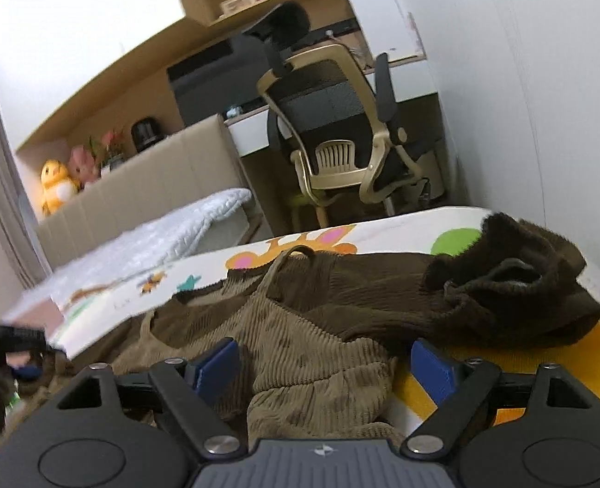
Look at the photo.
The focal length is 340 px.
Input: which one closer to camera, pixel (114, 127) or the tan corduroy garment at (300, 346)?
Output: The closer one is the tan corduroy garment at (300, 346).
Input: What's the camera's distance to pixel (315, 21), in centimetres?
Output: About 170.6 centimetres.
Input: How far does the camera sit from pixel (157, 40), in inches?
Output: 56.4 inches from the camera.
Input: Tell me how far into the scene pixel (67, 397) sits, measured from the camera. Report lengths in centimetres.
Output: About 6.5 centimetres from the camera.
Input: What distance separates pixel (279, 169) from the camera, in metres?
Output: Depth: 1.753 metres.
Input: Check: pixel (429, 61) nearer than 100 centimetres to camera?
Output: nope
